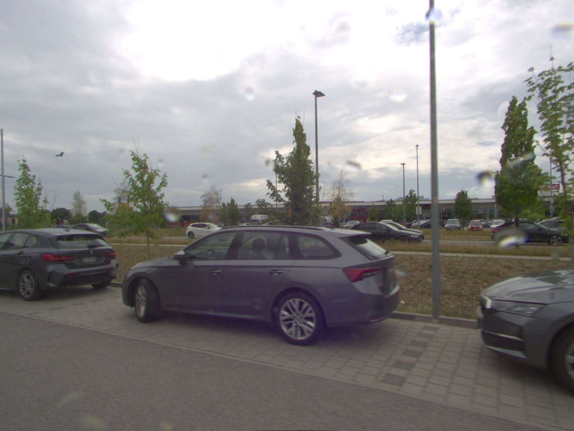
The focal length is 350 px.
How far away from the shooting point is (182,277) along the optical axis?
5.17 meters

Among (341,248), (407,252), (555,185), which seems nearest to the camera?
(341,248)

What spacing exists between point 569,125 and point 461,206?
34.9 metres

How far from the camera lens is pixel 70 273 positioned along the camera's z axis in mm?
7346

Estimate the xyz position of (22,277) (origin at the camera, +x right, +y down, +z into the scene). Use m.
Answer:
(-5.48, 1.24, 7.39)

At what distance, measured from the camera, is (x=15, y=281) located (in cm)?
746

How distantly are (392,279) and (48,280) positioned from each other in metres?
6.73

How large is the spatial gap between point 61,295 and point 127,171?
718cm

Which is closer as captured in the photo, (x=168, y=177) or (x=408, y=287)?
(x=408, y=287)

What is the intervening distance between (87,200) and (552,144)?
62.4 meters

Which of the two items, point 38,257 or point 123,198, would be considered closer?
point 38,257

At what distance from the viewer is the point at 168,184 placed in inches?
597

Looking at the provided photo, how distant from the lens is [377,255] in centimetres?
435

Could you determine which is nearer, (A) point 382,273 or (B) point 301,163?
(A) point 382,273

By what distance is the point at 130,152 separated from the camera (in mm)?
14176

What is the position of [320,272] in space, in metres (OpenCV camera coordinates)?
(0.42, 0.66, 4.29)

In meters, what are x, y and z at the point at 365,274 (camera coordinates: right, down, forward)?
(0.94, 0.67, 4.16)

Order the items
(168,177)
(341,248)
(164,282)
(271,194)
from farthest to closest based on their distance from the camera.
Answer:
(168,177) → (271,194) → (164,282) → (341,248)

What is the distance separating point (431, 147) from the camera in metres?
5.74

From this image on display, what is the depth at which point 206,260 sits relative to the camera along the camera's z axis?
5.11 m

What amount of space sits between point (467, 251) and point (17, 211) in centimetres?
2191

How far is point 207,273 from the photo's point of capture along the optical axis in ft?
16.3

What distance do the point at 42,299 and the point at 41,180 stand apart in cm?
1417
